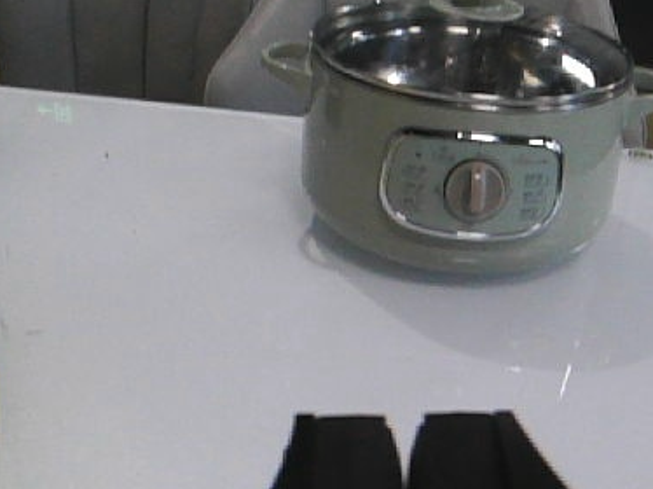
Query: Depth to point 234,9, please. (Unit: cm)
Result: 136.3 cm.
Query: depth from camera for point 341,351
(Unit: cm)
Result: 53.8 cm.
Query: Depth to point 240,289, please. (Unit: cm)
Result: 59.7 cm.
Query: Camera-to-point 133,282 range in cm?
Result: 59.9 cm.
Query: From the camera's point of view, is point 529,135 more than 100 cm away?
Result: Nope.
